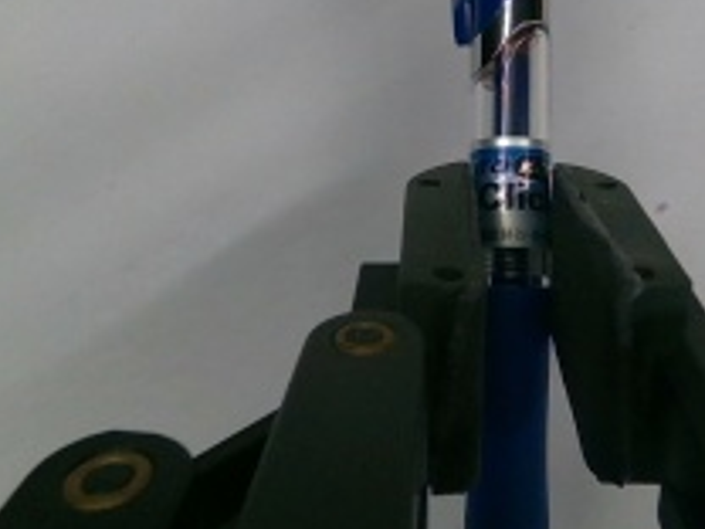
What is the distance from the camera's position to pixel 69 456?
0.221ft

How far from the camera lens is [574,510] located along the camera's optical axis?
0.449 ft

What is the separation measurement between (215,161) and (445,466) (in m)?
0.086

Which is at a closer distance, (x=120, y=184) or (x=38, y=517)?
(x=38, y=517)

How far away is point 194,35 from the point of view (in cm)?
15.1

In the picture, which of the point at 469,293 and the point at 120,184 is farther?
the point at 120,184

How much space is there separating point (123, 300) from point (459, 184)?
0.076 metres

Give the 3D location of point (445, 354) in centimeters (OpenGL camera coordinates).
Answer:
(1.0, -1.0, -8.0)

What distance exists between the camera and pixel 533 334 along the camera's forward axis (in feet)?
0.321

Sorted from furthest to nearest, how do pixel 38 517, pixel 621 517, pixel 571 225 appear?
pixel 621 517, pixel 571 225, pixel 38 517

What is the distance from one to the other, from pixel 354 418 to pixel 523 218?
0.044m

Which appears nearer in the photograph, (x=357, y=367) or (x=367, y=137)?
(x=357, y=367)

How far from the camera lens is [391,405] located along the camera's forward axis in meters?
0.066

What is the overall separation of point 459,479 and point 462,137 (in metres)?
0.078

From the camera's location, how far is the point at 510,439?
9.9 centimetres

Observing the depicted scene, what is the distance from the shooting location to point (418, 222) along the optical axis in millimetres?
92

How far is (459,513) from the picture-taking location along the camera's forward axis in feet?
0.427

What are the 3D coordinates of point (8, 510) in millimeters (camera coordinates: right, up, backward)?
(-26, -19, -62)

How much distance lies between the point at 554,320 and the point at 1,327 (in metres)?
0.106

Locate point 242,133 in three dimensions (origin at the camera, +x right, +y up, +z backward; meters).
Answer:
(-0.021, 0.026, -0.148)

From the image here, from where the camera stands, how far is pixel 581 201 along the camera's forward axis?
9.2 centimetres

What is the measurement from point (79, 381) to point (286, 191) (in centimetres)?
5.2

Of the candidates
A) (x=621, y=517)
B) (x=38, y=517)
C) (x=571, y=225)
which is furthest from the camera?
(x=621, y=517)
